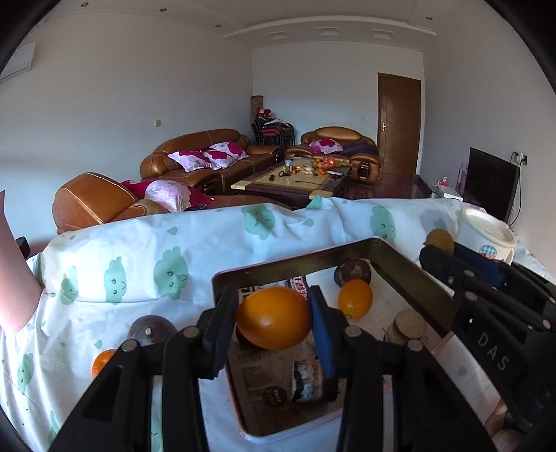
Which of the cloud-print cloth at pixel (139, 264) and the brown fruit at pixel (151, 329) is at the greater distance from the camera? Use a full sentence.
Of the cloud-print cloth at pixel (139, 264) and the brown fruit at pixel (151, 329), the one sitting further away is the cloud-print cloth.
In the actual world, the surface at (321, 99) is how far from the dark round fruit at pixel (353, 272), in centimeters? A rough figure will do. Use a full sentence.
A straight line from the surface at (321, 99) to the dark round fruit at pixel (353, 272) would be 432 centimeters long.
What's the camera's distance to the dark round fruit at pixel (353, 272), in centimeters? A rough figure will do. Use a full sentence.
The z-distance from the camera to the dark round fruit at pixel (353, 272) is 21 centimeters.
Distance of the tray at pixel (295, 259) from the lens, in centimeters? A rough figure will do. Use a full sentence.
From the viewpoint of this photo, the tray at pixel (295, 259) is 22 centimeters away.
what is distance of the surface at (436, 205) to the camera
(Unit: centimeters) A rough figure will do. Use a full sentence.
In camera coordinates, the surface at (436, 205) has a depth of 29 centimeters.
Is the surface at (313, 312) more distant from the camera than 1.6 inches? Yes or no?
yes
